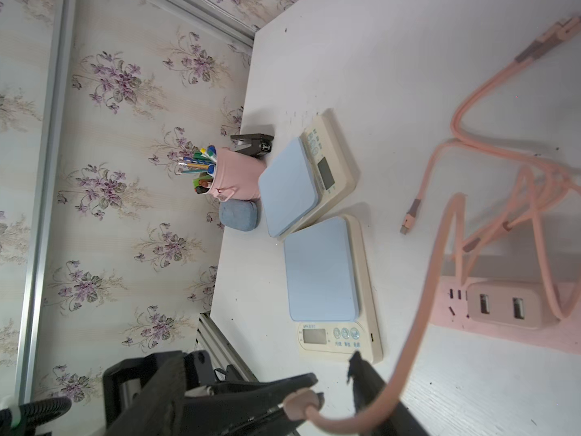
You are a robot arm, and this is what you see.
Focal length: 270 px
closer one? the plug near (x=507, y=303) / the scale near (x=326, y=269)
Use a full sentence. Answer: The plug near (x=507, y=303) and the scale near (x=326, y=269) differ in depth, and the closer of them is the plug.
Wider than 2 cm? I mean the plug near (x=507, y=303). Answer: yes
